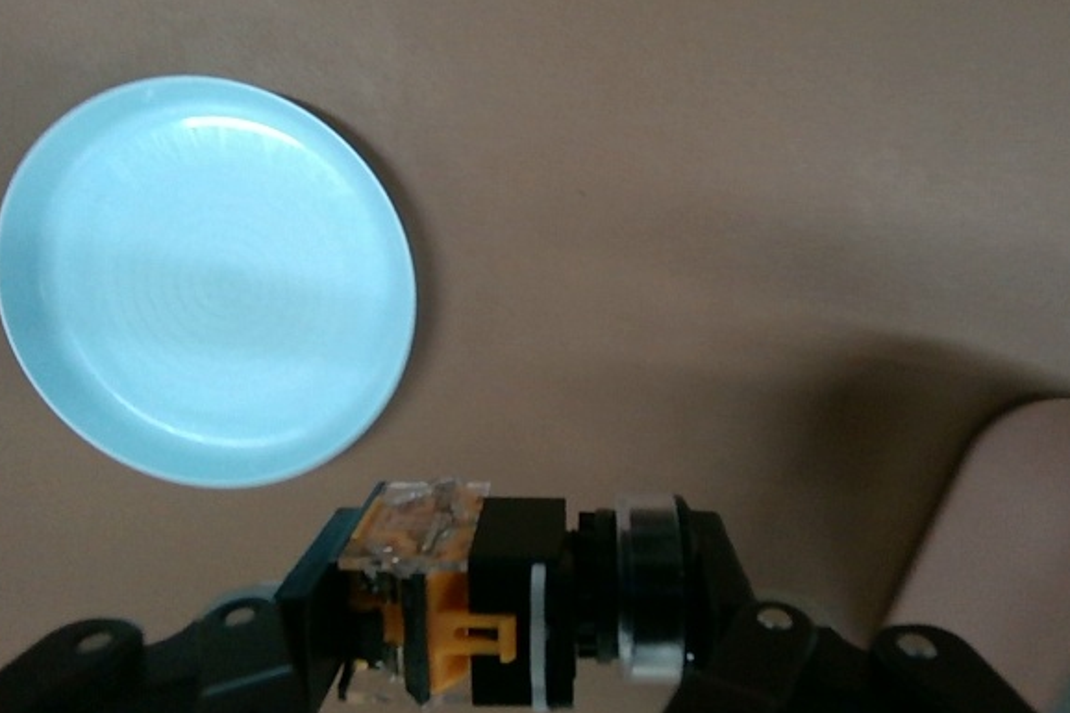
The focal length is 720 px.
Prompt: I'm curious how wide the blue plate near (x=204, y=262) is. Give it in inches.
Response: 7.3 inches

